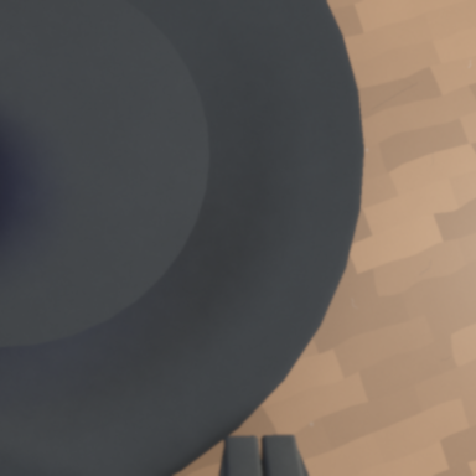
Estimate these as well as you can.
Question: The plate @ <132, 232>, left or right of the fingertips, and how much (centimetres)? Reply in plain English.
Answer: Estimate: 3.8 centimetres left.

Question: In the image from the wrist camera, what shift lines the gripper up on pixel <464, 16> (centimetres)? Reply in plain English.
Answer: Approximately 8.9 centimetres right and 10.8 centimetres up.

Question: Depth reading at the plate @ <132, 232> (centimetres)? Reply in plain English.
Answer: 18.4 centimetres, roughly.

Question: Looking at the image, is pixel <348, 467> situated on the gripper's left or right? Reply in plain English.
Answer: Hmm, right.

